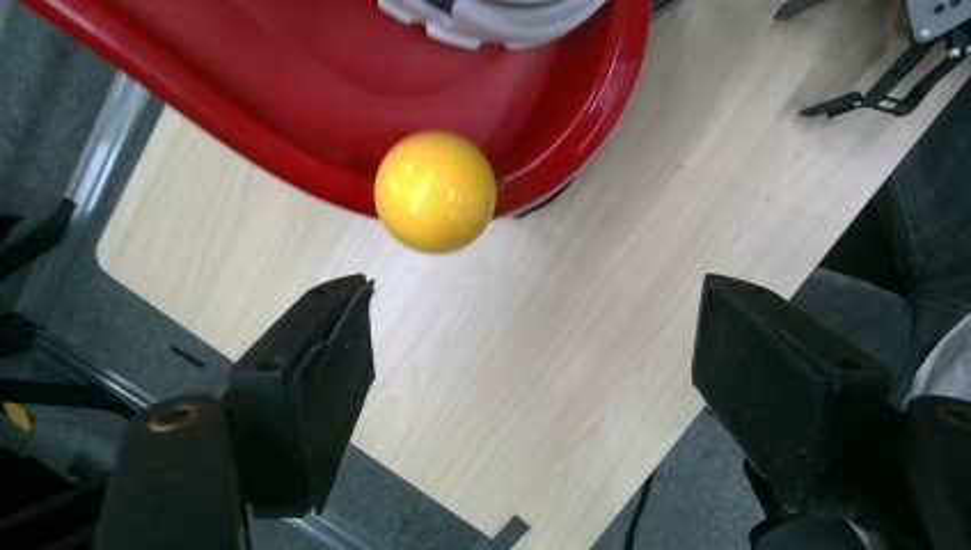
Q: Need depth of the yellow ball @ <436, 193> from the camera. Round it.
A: 12 centimeters.
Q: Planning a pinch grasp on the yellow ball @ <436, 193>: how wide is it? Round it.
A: 3 centimeters.
